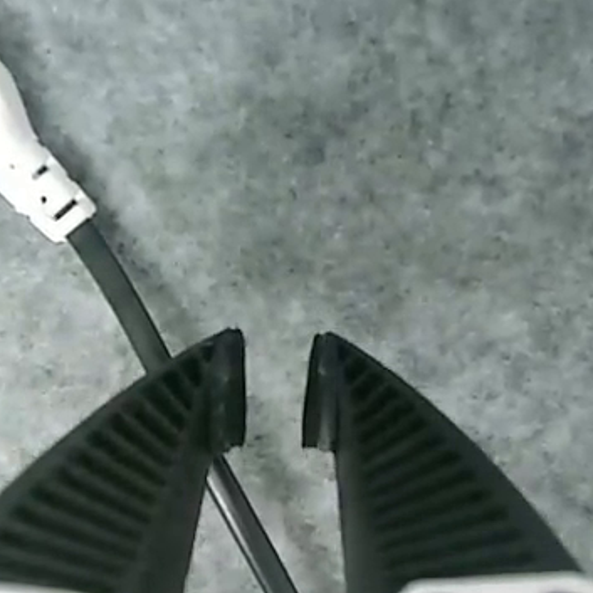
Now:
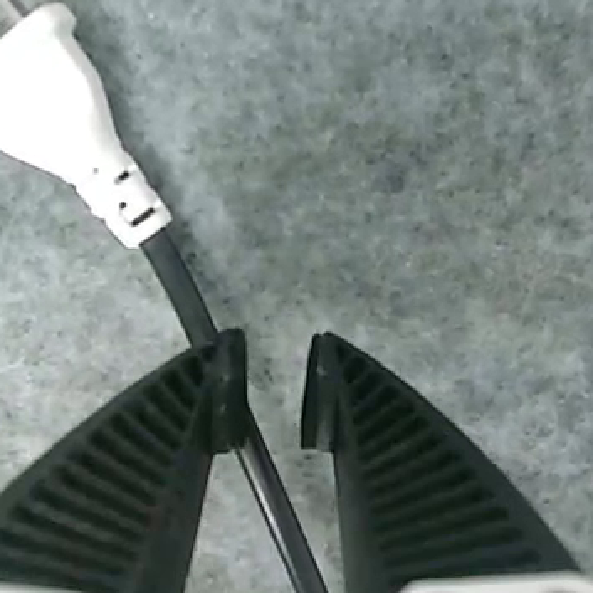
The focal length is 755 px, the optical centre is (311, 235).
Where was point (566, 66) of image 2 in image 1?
[476, 21]
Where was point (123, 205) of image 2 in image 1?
[44, 200]
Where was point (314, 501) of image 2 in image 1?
[269, 481]
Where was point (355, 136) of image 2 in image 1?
[271, 112]
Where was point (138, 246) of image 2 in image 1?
[65, 239]
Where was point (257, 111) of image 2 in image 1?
[171, 95]
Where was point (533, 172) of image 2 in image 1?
[454, 132]
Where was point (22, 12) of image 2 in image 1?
out of view
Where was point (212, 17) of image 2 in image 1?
[116, 4]
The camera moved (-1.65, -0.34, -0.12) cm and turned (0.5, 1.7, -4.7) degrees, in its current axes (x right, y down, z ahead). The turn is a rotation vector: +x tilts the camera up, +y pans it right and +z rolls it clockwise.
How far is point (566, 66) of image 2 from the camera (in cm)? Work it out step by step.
Match in image 1: (476, 21)
Lens distortion: small
Without the rotation = (476, 21) rotated by (-0.5, -1.7, 4.7) degrees = (469, 43)
Parallax in x = 469 − 566 = -97 px
Pixels from centre = 469 − 311 = 158 px
Depth = (focal length × move right − pixels from centre × move ahead) / parallax = (755 × (-1.65) − 158 × (-0.12)) / (-97) = (-1245.75 − (-18.96)) / (-97) = -1226.79 / (-97) = 12.6 cm
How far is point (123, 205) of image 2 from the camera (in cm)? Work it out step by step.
Match in image 1: (44, 200)
Lens distortion: small
Without the rotation = (44, 200) rotated by (-0.5, -1.7, 4.7) degrees = (22, 183)
Parallax in x = 22 − 123 = -101 px
Pixels from centre = 22 − 311 = -289 px
Depth = (focal length × move right − pixels from centre × move ahead) / parallax = (755 × (-1.65) − (-289) × (-0.12)) / (-101) = (-1245.75 − 34.68) / (-101) = -1280.43 / (-101) = 12.7 cm
